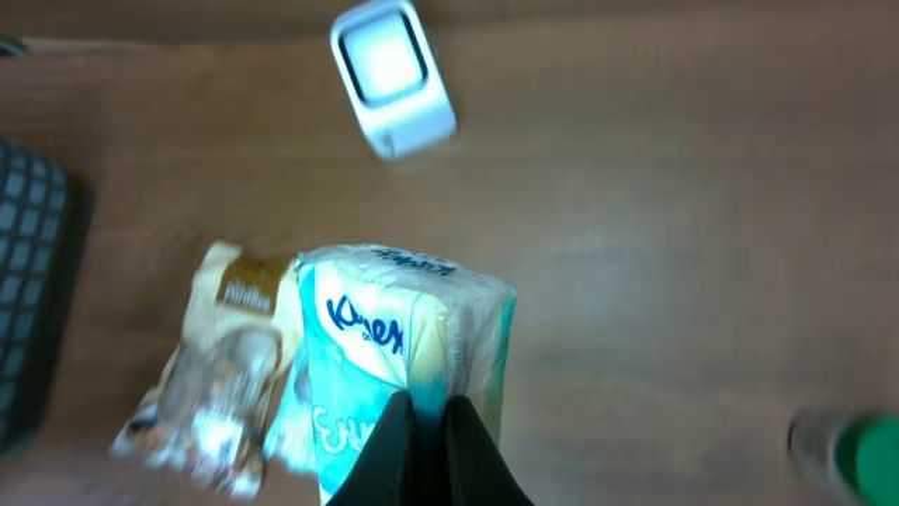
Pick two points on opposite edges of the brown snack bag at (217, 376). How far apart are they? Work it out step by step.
Actual size ≈ 21.5 cm
Endpoints: (184, 469), (259, 259)
Size in pixels = √((259 - 184)² + (469 - 259)²) = 223 px
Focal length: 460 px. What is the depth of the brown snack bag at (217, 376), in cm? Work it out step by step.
Depth = focal length · actual size / size in pixels = 460 · 21.5 / 223 = 44.3 cm
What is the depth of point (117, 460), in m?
0.485
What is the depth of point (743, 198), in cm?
40.6
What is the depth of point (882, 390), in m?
0.353
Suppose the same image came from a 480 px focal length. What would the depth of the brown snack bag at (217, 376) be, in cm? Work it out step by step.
Depth = focal length · actual size / size in pixels = 480 · 21.5 / 223 = 46.3 cm
